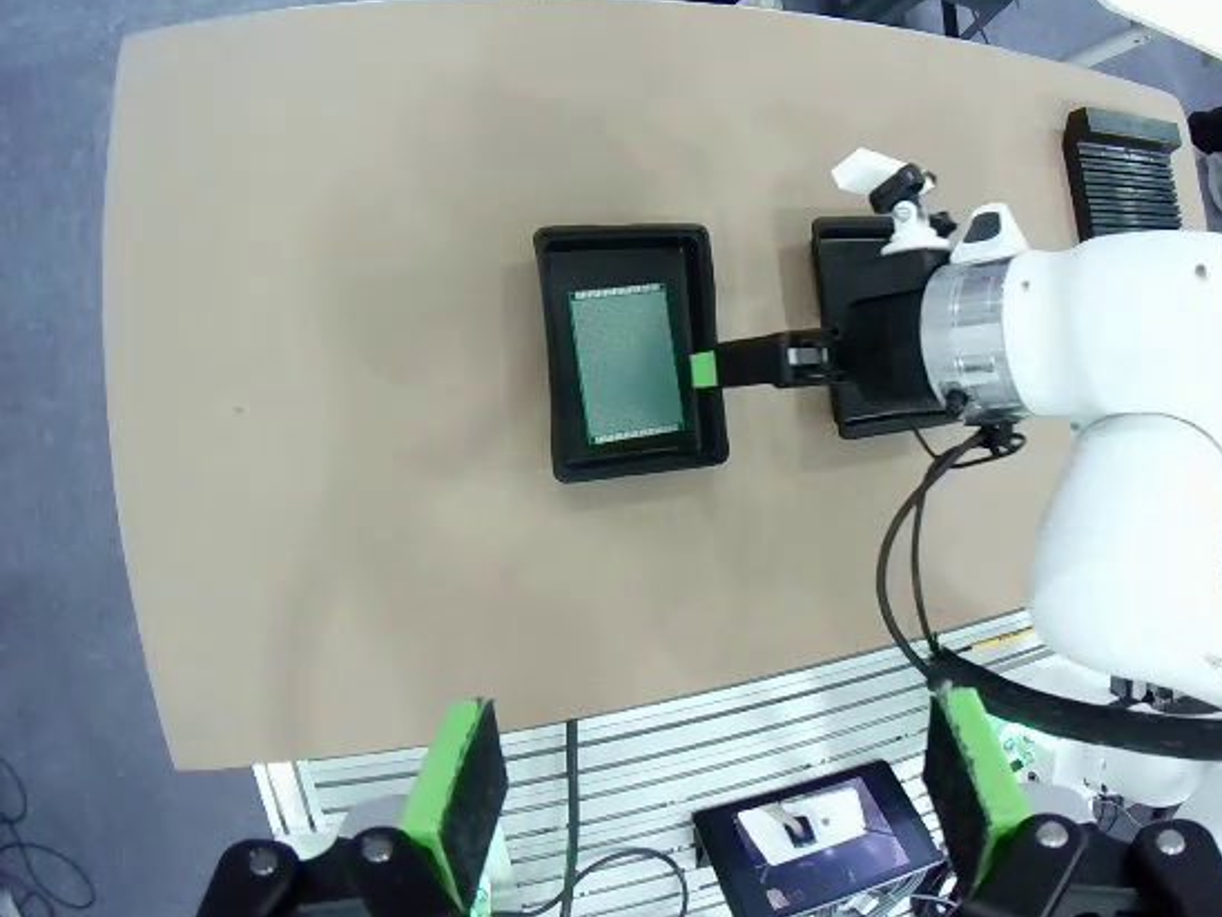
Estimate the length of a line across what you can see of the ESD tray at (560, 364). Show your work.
True span ~ 19.1 cm
Edges: (620, 226), (642, 475)
Apparent span = sqrt((642 - 620)**2 + (475 - 226)**2) = 250 px
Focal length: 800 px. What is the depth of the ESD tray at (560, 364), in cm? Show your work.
Distance = focal length * true span / apparent span = 800 * 19.1 / 250 = 61.1 cm
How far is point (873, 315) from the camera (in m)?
0.436
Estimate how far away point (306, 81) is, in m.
0.521
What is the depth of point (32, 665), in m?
1.113
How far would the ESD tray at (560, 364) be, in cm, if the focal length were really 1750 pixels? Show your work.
Distance = focal length * true span / apparent span = 1750 * 19.1 / 250 = 133.7 cm
